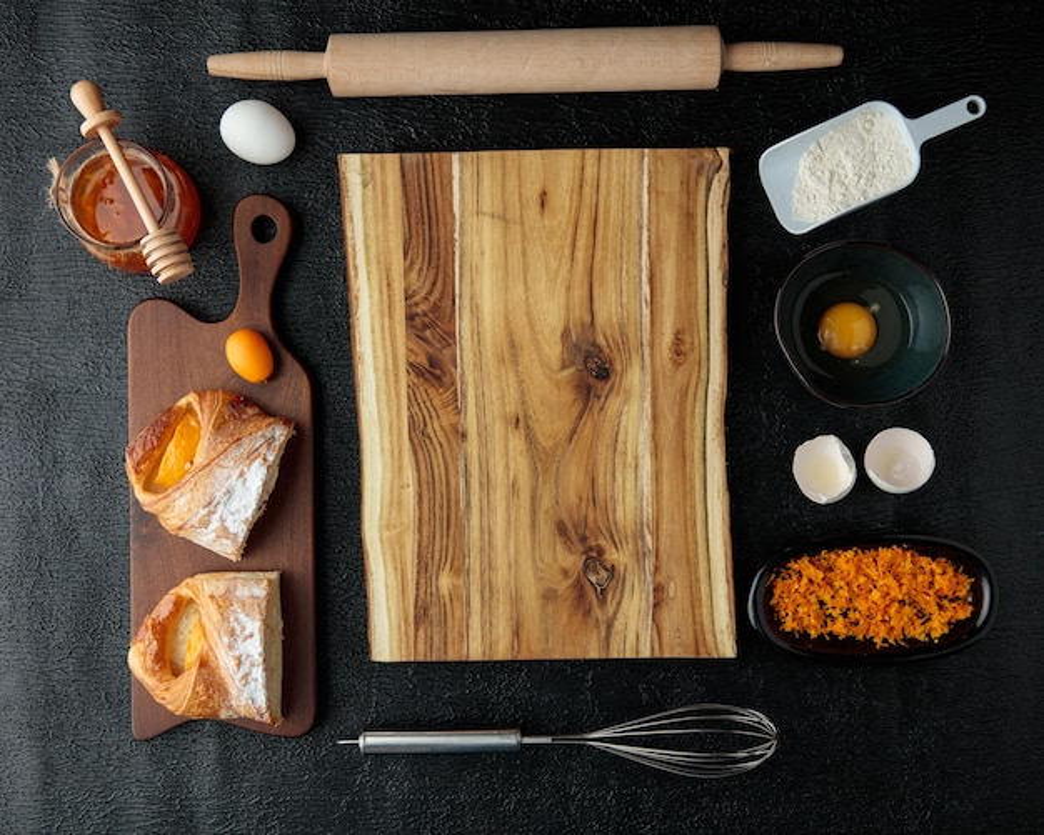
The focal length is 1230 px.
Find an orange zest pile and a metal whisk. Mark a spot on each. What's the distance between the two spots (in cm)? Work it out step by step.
Orange zest pile: at (871, 595), depth ~ 87.5 cm
Metal whisk: at (631, 740), depth ~ 90.6 cm
Difference across the image ~ 20.1 cm
Depth difference = 90.6 - 87.5 = 3.1 cm
Straight-line distance = sqrt(difference across the image**2 + depth difference**2) = sqrt(20.1**2 + 3.1**2) = 20.3 cm
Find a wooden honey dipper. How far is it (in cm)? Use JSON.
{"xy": [157, 237], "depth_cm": 84.8}
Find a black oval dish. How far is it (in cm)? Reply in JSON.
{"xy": [868, 649], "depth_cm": 87.9}
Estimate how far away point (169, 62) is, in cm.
92.0
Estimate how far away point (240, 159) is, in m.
0.914
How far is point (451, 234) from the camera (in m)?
0.885
